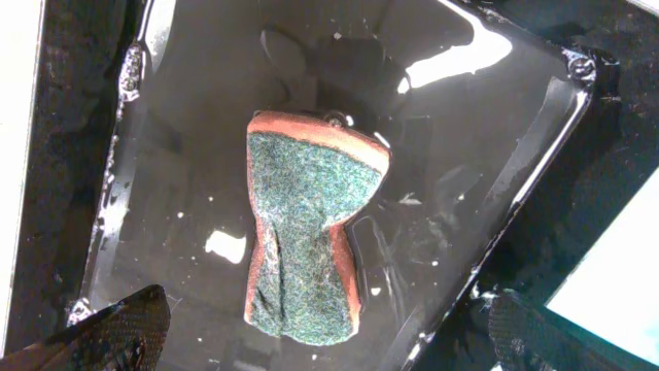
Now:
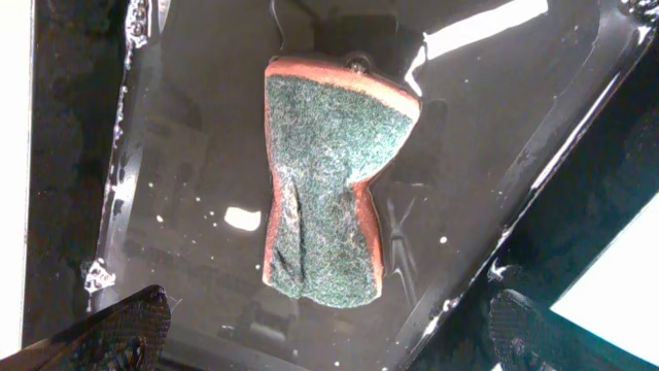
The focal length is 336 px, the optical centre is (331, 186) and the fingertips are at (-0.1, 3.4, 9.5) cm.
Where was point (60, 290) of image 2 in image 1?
[41, 329]
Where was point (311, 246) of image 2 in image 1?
[290, 288]
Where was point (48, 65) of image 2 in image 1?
[46, 123]
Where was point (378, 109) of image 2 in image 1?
[350, 164]
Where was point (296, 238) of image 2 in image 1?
[276, 279]
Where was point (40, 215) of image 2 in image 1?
[27, 262]
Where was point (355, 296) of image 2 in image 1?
[333, 334]
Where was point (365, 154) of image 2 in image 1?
[339, 203]
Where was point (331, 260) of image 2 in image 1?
[308, 300]
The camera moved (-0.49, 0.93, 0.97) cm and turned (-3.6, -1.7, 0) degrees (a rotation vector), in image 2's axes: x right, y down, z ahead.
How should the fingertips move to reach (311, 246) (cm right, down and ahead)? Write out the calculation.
Same point in image 1: (290, 288)
Lens distortion: small
Without the rotation = (290, 288) rotated by (3.6, 1.7, 0) degrees = (301, 265)
Disparity in y = 265 - 246 = 19 px
Pixels from centre = 265 - 186 = 79 px
Depth = (focal length * move down - pixels from centre * move ahead) / disparity = (336 * 0.93 - 79 * 0.97) / 19 = (312.48 - 76.63) / 19 = 235.85 / 19 = 12.4 cm
Right of the camera = (x - centre x) * depth / focal length = (311 - 331) * 12.4 / 336 = -0.7 cm
Down from the camera = (y - centre y) * depth / focal length = (246 - 186) * 12.4 / 336 = 2.2 cm
Offset = (right, down, depth) - fingertips = (-0.7, 2.2, 12.4) - (-0.1, 3.4, 9.5) = (-0.6, -1.2, 2.9) cm
Between the fingers? no
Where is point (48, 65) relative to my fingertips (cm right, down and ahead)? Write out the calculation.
Same point in image 1: (46, 123)
Lens distortion: small
Without the rotation = (46, 123) rotated by (3.6, 1.7, 0) degrees = (59, 103)
Disparity in y = 103 - 65 = 38 px
Pixels from centre = 103 - 186 = -83 px
Depth = (focal length * move down - pixels from centre * move ahead) / disparity = (336 * 0.93 - (-83) * 0.97) / 38 = (312.48 - (-80.51)) / 38 = 392.99 / 38 = 10.3 cm
Right of the camera ≈ -8.8 cm
Down from the camera ≈ -3.8 cm
Offset = (right, down, depth) - fingertips = (-8.8, -3.8, 10.3) - (-0.1, 3.4, 9.5) = (-8.7, -7.2, 0.8) cm
Between the fingers? no
